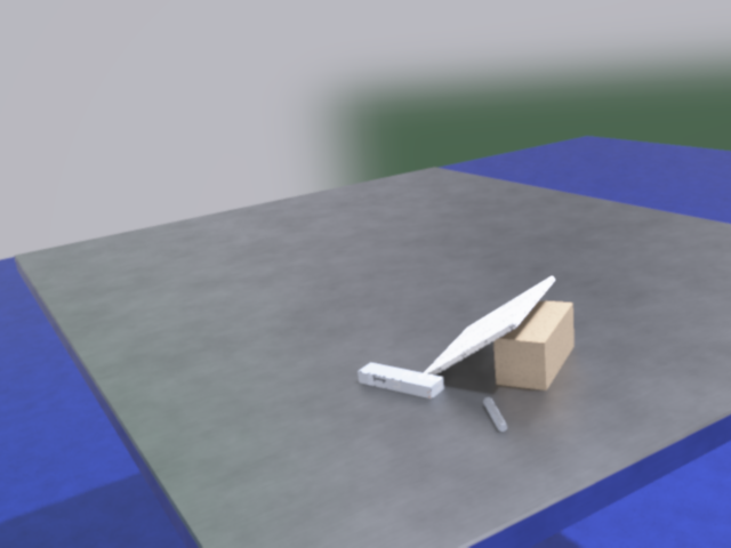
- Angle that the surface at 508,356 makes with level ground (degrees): 90
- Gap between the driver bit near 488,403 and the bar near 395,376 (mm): 51
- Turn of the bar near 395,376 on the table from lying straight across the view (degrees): 37
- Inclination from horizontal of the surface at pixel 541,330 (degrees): 0
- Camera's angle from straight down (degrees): 72
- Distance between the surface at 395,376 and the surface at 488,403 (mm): 104
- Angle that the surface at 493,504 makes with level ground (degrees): 0
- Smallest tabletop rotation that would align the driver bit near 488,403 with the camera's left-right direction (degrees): 84
